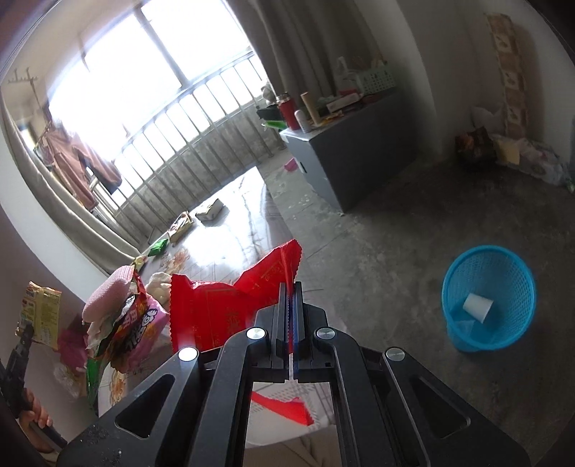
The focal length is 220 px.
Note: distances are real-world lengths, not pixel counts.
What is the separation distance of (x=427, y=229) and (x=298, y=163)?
73.3 centimetres

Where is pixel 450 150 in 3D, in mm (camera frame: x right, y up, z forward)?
(852, 465, 918)

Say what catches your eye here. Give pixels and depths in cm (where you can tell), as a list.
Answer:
- red wrapper (230,305): 12.6 cm
- white cup (477,305): 41.5 cm
- blue basket (503,323)

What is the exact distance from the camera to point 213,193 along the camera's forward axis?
214.9 cm

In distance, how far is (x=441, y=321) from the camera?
51.2 centimetres

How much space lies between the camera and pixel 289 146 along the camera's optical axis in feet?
3.573

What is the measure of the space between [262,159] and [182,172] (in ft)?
2.720

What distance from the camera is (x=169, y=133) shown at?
167.0cm

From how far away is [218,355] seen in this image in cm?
6.7

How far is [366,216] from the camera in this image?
3.115 ft

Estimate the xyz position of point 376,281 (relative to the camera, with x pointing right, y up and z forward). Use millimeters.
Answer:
(286, -156, 719)

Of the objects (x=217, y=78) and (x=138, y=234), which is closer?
(x=217, y=78)

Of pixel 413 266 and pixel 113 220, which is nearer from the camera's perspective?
pixel 413 266

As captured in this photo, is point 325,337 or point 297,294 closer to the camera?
point 325,337

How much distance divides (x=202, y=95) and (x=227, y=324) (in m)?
2.123

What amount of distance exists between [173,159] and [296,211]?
1.450m

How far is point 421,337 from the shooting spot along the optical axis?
0.515 metres

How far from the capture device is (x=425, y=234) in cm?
73.3
